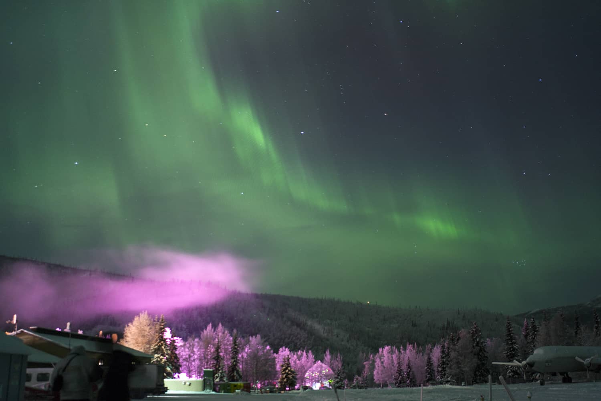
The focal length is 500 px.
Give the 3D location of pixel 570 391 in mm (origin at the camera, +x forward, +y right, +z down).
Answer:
(36156, 19528, 13816)

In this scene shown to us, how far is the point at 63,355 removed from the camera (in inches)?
1416

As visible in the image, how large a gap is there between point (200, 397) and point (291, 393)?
2878 centimetres

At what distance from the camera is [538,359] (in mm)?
51125

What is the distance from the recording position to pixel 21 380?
846 inches

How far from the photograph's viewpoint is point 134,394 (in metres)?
41.4

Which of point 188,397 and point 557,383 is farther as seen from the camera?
point 557,383

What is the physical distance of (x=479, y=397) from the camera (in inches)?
1261

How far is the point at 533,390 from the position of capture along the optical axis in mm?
39250

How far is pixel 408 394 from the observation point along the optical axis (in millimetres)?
42469

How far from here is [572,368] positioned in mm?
51188

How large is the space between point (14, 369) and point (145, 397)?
80.6 feet

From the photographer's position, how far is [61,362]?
664 cm

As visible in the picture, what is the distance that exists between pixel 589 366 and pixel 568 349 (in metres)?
2.39

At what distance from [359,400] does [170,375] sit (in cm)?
4689

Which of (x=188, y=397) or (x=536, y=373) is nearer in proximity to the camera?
(x=188, y=397)

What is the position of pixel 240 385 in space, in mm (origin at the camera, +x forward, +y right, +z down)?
(72688, -8714, 26901)

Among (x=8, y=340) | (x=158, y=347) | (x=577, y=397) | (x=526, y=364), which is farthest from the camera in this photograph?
(x=158, y=347)

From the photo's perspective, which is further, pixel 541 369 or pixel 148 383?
pixel 541 369

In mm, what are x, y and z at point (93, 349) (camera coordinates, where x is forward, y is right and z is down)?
(6879, -2844, 2044)

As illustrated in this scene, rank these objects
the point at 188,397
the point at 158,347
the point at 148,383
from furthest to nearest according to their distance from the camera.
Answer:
the point at 158,347 → the point at 188,397 → the point at 148,383

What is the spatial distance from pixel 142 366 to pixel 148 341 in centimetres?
7858

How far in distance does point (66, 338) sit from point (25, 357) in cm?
1863
